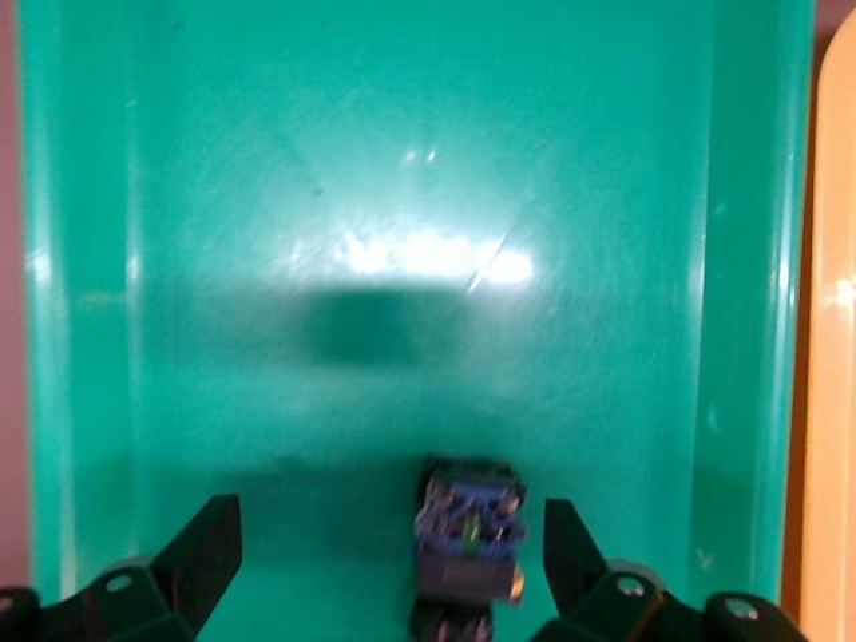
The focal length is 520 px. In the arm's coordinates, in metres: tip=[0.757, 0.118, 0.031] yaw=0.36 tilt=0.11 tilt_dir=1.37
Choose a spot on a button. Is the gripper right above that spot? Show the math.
Button: at (468, 532)
Spot straight below the gripper: (397, 478)
Gap right in the picture ≈ 0.023 m
Gap up in the picture ≈ -0.010 m
Picture right, in the arm's axes = (cos(yaw), sin(yaw)) = (cos(0.36), sin(0.36)) = (0.936, 0.352)
Picture up, in the arm's axes = (-sin(yaw), cos(yaw)) = (-0.352, 0.936)
Move = gap right × picture right + gap up × picture up = 0.023 × (0.936, 0.352) + (-0.010) × (-0.352, 0.936) = (0.025, -0.001) m
New position = tip + move = (0.757, 0.118) + (0.025, -0.001) = (0.782, 0.117) m
Length of the move = √(0.025² + (-0.001)²) = 0.025 m
Lined up (within 0.02 m)? 0.025 ≥ 0.02, so no
